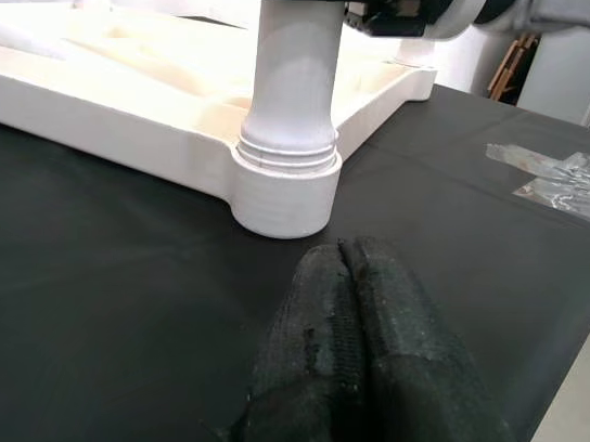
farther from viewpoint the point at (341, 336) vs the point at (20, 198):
point at (20, 198)
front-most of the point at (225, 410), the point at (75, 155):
point at (225, 410)
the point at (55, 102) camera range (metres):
0.292
